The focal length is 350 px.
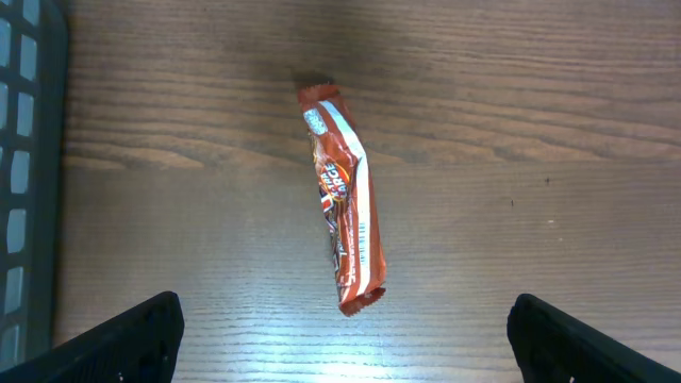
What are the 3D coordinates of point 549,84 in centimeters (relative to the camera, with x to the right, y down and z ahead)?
(18.2, -9.6, 30.4)

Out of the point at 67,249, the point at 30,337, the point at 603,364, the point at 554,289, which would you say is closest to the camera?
the point at 603,364

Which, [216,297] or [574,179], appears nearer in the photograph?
[216,297]

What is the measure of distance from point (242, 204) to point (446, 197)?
168 mm

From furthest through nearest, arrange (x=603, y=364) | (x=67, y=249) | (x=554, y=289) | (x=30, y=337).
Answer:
(x=554, y=289) → (x=67, y=249) → (x=30, y=337) → (x=603, y=364)

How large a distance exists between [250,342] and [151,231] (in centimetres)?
11.7

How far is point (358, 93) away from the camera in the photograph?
0.287 m

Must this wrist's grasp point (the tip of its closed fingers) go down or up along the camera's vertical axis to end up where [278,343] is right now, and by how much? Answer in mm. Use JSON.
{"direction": "down", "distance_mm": 86}

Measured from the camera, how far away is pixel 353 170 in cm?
25.5

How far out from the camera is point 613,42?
12.25 inches

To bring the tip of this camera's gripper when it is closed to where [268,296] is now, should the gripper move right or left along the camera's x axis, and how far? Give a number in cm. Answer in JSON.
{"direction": "left", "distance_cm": 5.9}

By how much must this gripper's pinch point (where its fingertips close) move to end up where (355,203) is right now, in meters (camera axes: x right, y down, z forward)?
(0.009, -0.026, 0.156)

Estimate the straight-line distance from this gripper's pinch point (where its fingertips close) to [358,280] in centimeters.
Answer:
15.7

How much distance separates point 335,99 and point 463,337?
22.1 cm

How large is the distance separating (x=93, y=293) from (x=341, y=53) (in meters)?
0.272

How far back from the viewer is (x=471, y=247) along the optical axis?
0.958ft

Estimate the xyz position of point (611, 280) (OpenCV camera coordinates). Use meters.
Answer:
(0.236, 0.078, 0.302)

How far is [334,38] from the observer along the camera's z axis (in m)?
0.287

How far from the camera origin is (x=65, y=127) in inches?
10.42

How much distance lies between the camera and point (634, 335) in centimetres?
30.2

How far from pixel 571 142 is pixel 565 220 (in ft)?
0.230

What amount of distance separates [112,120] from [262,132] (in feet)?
0.382

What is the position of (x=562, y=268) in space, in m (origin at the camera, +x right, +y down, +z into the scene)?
(0.190, 0.066, 0.298)

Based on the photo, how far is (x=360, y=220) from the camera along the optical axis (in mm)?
252

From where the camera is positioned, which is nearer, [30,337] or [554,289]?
[30,337]

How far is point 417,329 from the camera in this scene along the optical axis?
11.22 inches

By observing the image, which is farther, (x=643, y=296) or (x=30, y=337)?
(x=643, y=296)
